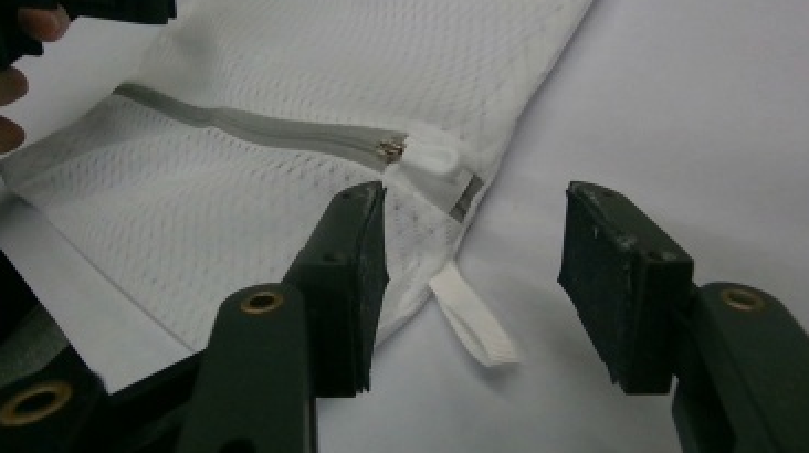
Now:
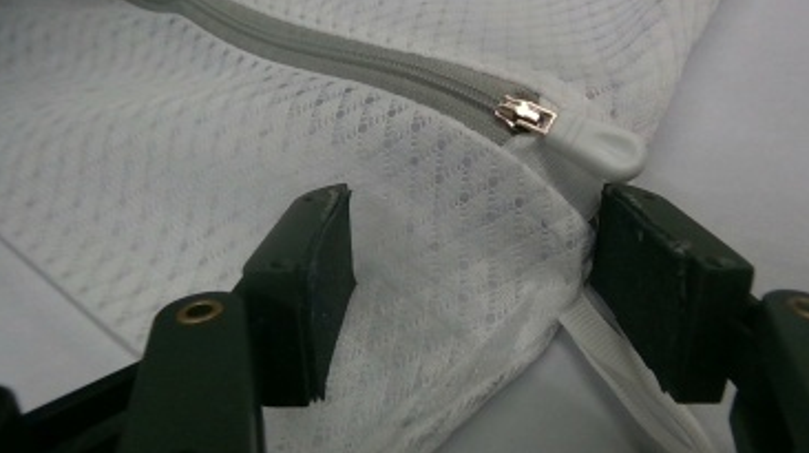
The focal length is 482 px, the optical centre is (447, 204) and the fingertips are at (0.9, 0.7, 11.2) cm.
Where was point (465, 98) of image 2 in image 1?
[360, 147]
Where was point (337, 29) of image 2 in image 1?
[300, 117]
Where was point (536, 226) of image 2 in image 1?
[409, 221]
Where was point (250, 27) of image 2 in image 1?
[252, 126]
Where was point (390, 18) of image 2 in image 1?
[331, 102]
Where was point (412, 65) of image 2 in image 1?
[333, 132]
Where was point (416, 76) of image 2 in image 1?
[335, 139]
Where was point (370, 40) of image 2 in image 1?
[316, 120]
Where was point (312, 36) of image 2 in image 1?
[285, 125]
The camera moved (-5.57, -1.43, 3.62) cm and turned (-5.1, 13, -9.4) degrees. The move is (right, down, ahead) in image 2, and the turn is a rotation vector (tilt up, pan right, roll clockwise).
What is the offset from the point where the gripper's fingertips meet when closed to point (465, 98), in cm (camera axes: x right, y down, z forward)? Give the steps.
Match in image 1: (360, 147)
Lens distortion: small
Corrected for the turn = (360, 147) rotated by (5.1, -13, 9.4) degrees = (254, 73)
Disparity in x = 254 − 465 = -211 px
Pixels from centre = 254 − 447 = -193 px
Depth = (focal length × move right − pixels from centre × move ahead) / disparity = (482 × (-5.57) − (-193) × 3.62) / (-211) = (-2684.74 − (-698.66)) / (-211) = -1986.08 / (-211) = 9.4 cm
Right of the camera = (x − centre x) × depth / focal length = (465 − 447) × 9.4 / 482 = 0.4 cm
Down from the camera = (y − centre y) × depth / focal length = (98 − 204) × 9.4 / 482 = -2.1 cm
Offset = (right, down, depth) − fingertips = (0.4, -2.1, 9.4) − (0.9, 0.7, 11.2) = (-0.5, -2.8, -1.8) cm
If I closed now, would that point be between the fingertips? no
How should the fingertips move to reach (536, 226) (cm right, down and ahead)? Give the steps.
Match in image 1: (409, 221)
Lens distortion: small
Corrected for the turn = (409, 221) rotated by (5.1, -13, 9.4) degrees = (296, 162)
Disparity in x = 296 − 536 = -240 px
Pixels from centre = 296 − 447 = -151 px
Depth = (focal length × move right − pixels from centre × move ahead) / disparity = (482 × (-5.57) − (-151) × 3.62) / (-240) = (-2684.74 − (-546.62)) / (-240) = -2138.12 / (-240) = 8.9 cm
Right of the camera = (x − centre x) × depth / focal length = (536 − 447) × 8.9 / 482 = 1.6 cm
Down from the camera = (y − centre y) × depth / focal length = (226 − 204) × 8.9 / 482 = 0.4 cm
Offset = (right, down, depth) − fingertips = (1.6, 0.4, 8.9) − (0.9, 0.7, 11.2) = (0.7, -0.3, -2.3) cm
If I closed now, would that point be between the fingertips? yes
